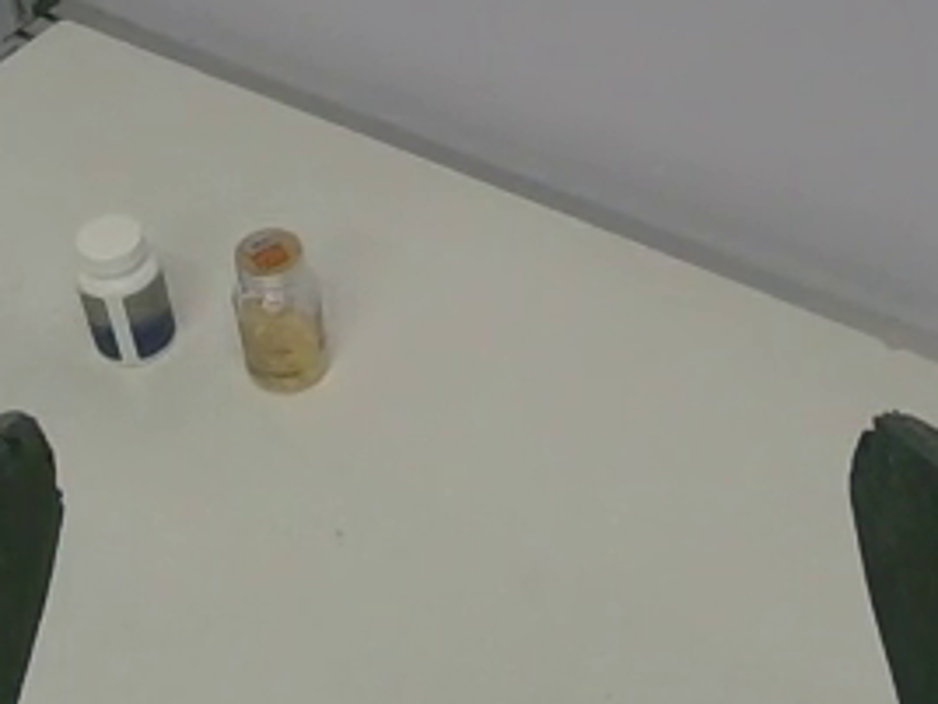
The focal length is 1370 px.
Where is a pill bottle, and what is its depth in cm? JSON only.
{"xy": [120, 274], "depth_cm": 78.0}
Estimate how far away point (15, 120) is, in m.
1.002
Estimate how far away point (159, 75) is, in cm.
103.8
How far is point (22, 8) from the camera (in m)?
1.137
